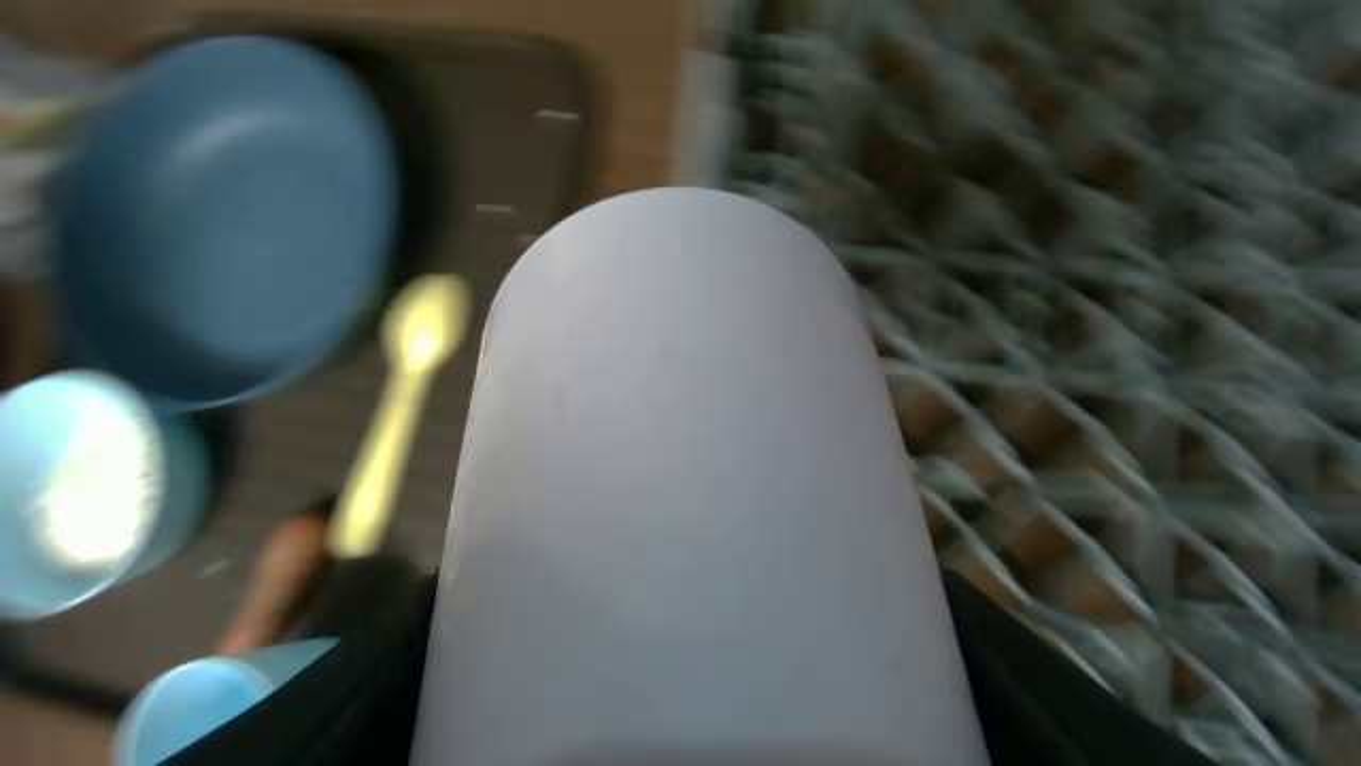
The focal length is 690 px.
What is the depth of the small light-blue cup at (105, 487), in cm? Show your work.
Actual size ≈ 11.6 cm
Endpoints: (105, 375), (105, 588)
Size in the image = 588 - 375 = 213 px
Depth = focal length * actual size / size in the image = 690 * 11.6 / 213 = 37.6 cm
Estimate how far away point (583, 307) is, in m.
0.09
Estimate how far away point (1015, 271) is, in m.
0.33
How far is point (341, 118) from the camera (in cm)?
39.2
